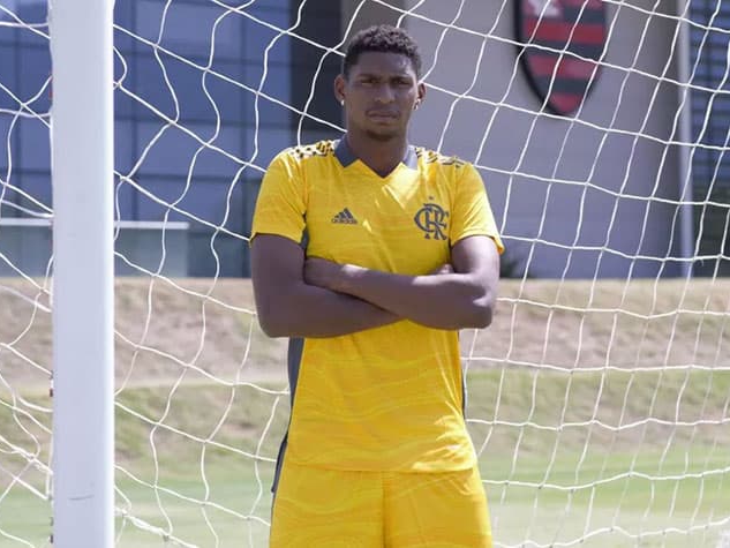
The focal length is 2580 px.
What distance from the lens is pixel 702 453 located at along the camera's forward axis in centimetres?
1772

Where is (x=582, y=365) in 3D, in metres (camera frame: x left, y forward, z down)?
(-1.66, 19.67, 0.70)

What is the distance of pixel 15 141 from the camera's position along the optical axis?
36.5 metres

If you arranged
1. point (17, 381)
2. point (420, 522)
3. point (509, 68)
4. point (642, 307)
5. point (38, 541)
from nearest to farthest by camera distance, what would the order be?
point (420, 522), point (38, 541), point (17, 381), point (642, 307), point (509, 68)

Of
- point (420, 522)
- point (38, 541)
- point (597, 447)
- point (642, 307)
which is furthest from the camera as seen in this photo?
point (642, 307)

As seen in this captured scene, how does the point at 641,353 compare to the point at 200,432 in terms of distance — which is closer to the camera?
the point at 200,432

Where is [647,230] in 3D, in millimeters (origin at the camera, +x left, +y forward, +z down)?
(-4619, 42150, -716)

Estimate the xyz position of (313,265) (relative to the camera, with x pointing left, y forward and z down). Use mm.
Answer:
(100, 4949, -16)

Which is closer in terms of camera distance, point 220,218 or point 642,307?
point 642,307

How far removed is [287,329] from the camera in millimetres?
4788

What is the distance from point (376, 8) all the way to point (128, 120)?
1731cm

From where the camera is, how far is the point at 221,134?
130 feet

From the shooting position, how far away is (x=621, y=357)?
1967 cm

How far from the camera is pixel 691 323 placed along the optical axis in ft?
71.9

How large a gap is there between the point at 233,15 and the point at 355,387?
32.1 m

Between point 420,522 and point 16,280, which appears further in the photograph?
point 16,280

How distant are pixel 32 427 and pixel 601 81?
28460 millimetres

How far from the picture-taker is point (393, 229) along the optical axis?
499cm

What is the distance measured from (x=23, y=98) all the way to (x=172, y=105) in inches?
105

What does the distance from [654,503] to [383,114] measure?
29.7 ft

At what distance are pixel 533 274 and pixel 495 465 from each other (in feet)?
82.3

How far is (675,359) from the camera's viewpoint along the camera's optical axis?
2065cm

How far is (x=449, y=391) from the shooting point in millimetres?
4852
